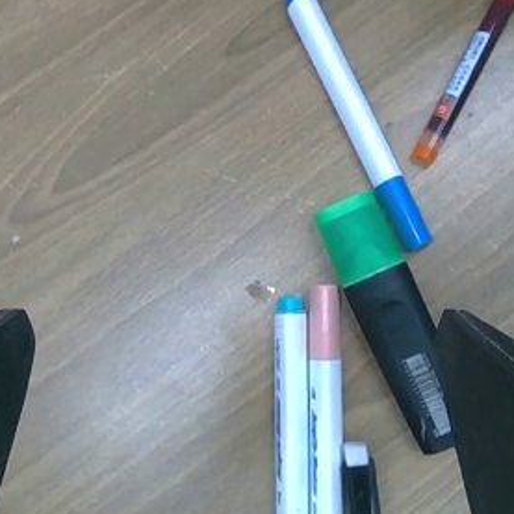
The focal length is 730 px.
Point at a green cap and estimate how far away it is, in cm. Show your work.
Pixel: (362, 245)
Opposite edges: (343, 200), (374, 273)
Span in pixels = sqrt((374 - 343)**2 + (273 - 200)**2) = 79 px
Real span ~ 3.2 cm
Distance = focal length * real span / span in pixels = 730 * 3.2 / 79 = 29.6 cm
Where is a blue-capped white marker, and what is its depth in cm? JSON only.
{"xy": [305, 12], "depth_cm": 30.5}
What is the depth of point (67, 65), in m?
0.323
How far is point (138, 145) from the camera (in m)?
0.316
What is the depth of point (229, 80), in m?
0.316
